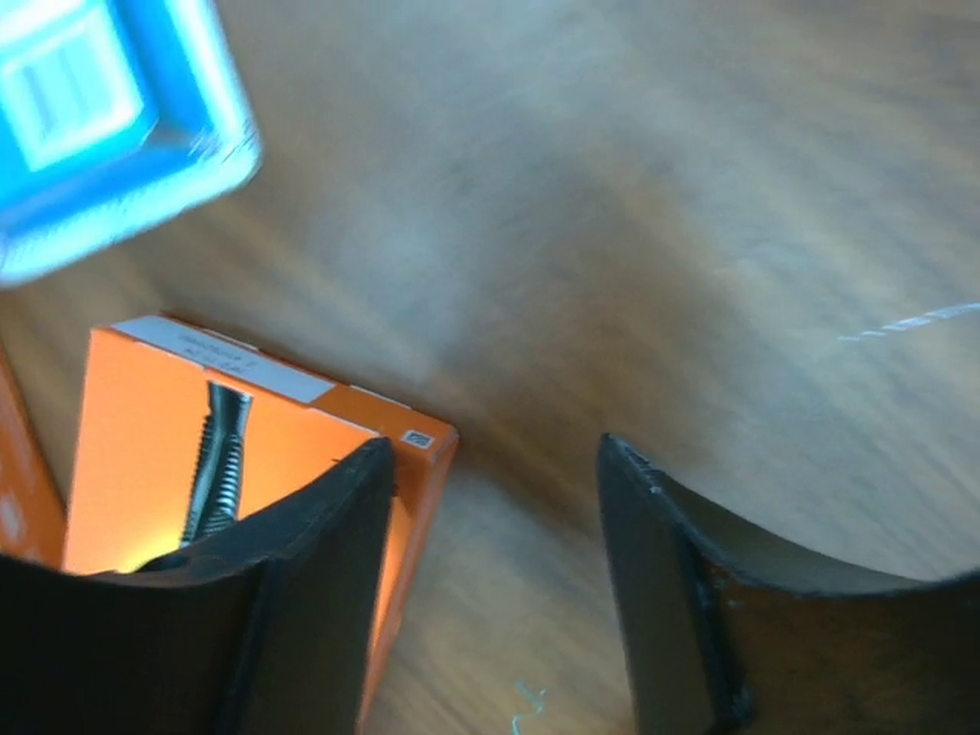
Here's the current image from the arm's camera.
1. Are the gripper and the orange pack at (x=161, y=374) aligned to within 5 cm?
no
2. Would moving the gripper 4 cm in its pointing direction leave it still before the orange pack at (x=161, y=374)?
no
